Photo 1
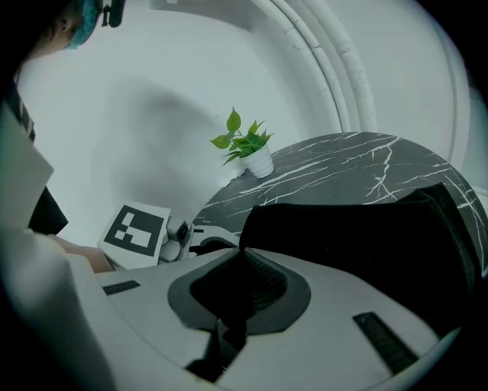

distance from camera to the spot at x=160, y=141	38.0 cm
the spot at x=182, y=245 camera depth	12.9 cm
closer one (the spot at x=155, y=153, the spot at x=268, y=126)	The spot at x=155, y=153
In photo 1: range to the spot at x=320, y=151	32.5 cm
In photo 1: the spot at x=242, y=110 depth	51.5 cm
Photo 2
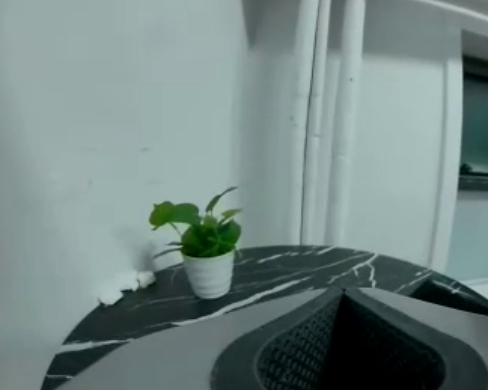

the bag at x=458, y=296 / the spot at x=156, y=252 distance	72.4 cm
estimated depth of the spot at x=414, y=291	37.9 cm
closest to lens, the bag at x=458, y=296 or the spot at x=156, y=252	The bag at x=458, y=296
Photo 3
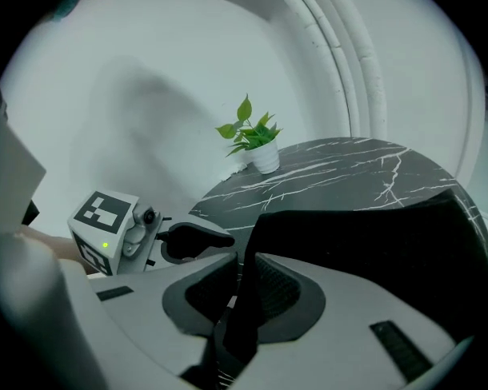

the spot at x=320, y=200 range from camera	21.4 cm
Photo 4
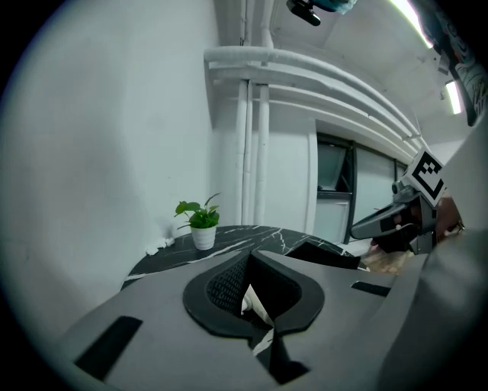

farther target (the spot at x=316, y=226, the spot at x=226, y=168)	The spot at x=316, y=226
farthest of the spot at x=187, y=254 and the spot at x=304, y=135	The spot at x=304, y=135
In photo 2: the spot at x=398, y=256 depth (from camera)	93.4 cm
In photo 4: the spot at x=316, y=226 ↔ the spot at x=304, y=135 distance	119.4 cm
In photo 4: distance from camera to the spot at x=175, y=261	32.1 cm
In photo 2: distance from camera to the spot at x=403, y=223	89.9 cm
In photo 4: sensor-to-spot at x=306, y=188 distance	109.3 cm
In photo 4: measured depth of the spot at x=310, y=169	107.7 cm
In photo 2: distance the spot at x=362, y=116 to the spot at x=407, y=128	23.0 cm
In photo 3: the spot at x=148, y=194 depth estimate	39.1 cm
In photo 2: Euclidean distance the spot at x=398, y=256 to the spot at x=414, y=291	68.6 cm
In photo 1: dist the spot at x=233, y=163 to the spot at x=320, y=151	37.8 cm
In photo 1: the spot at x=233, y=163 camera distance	55.3 cm
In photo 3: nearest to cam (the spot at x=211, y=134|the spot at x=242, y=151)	The spot at x=211, y=134
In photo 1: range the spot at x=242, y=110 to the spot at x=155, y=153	45.4 cm
